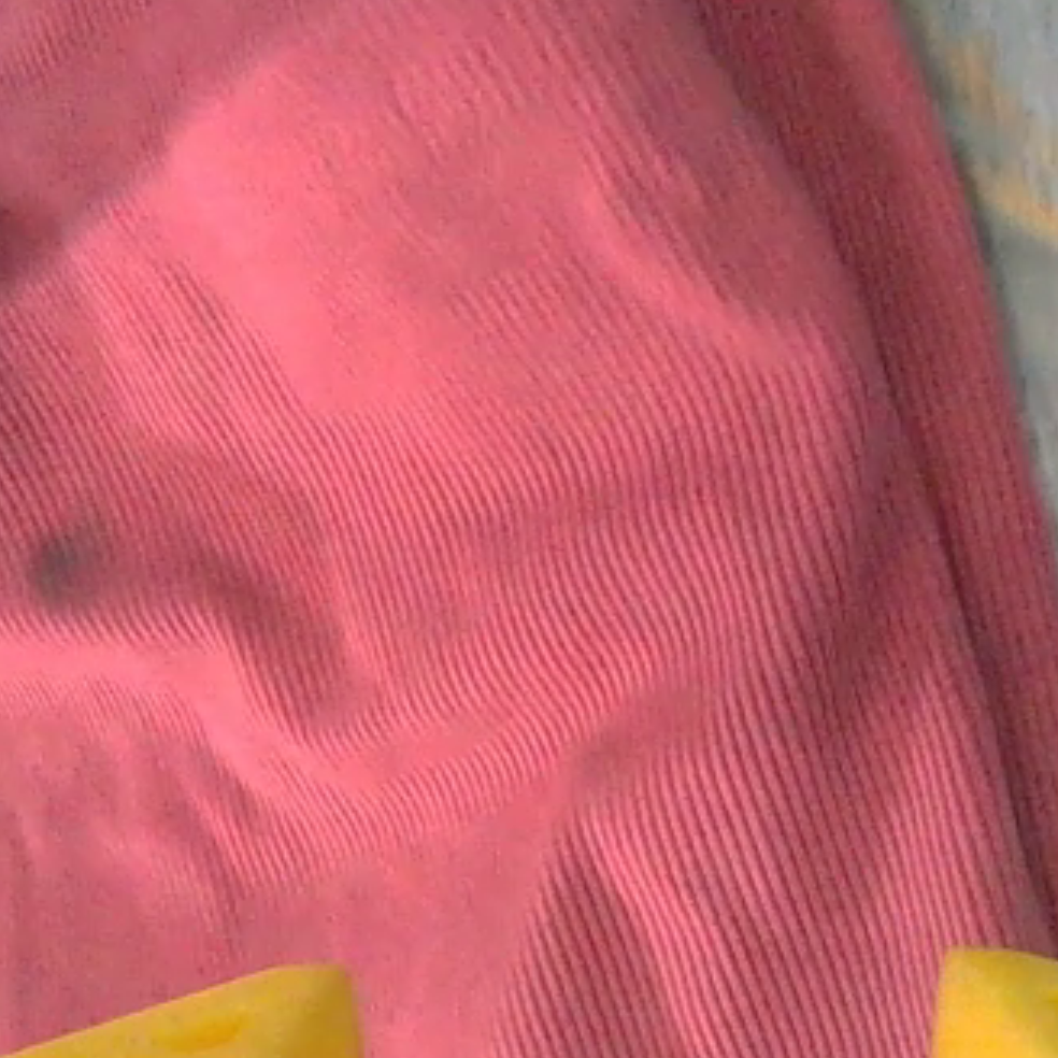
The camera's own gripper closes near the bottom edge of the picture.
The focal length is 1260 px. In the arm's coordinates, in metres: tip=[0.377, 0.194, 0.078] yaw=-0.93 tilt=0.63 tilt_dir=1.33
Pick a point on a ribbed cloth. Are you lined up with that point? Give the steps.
Ribbed cloth: at (388, 491)
Spot straight below the gripper: (817, 887)
Gap right in the picture: about -0.051 m
Gap up in the picture: about 0.044 m
Picture right, in the arm's axes = (cos(yaw), sin(yaw)) = (cos(-0.93), sin(-0.93)) = (0.598, -0.802)
Picture up, in the arm's axes = (-sin(yaw), cos(yaw)) = (0.802, 0.598)
Move = gap right * picture right + gap up * picture up = -0.051 * (0.598, -0.802) + 0.044 * (0.802, 0.598) = (0.005, 0.067) m
Goal = tip + move = (0.377, 0.194) + (0.005, 0.067) = (0.382, 0.261) m
Length of the move = sqrt(0.005^2 + 0.067^2) = 0.067 m
Lined up (within 0.02 m)? 0.067 >= 0.02, so no
